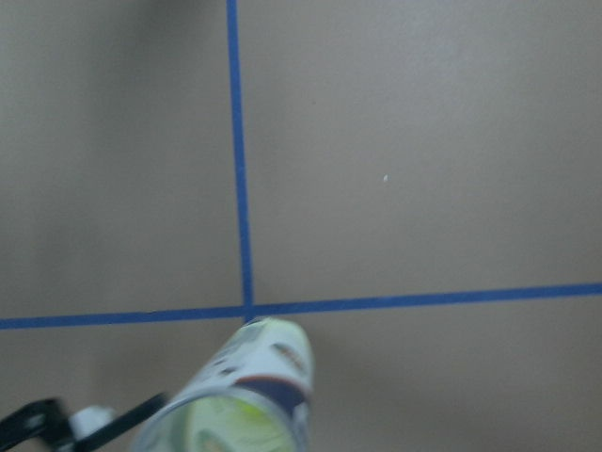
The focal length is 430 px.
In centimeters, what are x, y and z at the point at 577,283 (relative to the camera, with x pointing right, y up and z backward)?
(23.9, -5.2, -37.5)

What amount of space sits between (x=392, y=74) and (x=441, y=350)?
25.4 centimetres

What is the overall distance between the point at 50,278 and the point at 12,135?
0.150 meters

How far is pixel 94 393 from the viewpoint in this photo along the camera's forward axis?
0.406m

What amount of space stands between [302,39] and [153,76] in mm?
149

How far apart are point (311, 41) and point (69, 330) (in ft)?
1.178

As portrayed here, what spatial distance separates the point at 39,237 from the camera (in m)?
0.423

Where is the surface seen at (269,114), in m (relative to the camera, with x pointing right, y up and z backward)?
(-0.030, 0.104, -0.411)

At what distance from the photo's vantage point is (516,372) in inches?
14.72

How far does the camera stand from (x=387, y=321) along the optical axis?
0.386 m

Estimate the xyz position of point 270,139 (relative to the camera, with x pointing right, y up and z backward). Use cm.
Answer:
(-2.9, 8.0, -40.9)

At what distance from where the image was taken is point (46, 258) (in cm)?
42.1

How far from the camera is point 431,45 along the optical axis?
40.3cm

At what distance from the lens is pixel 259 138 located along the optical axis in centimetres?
41.0

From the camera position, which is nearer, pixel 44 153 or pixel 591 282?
pixel 591 282

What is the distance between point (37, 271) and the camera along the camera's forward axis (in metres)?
0.420

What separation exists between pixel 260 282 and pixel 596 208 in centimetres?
30.5

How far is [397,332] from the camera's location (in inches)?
15.16

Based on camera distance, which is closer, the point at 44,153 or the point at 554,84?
the point at 554,84

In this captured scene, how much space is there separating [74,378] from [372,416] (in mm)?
279

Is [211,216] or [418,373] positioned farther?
[211,216]
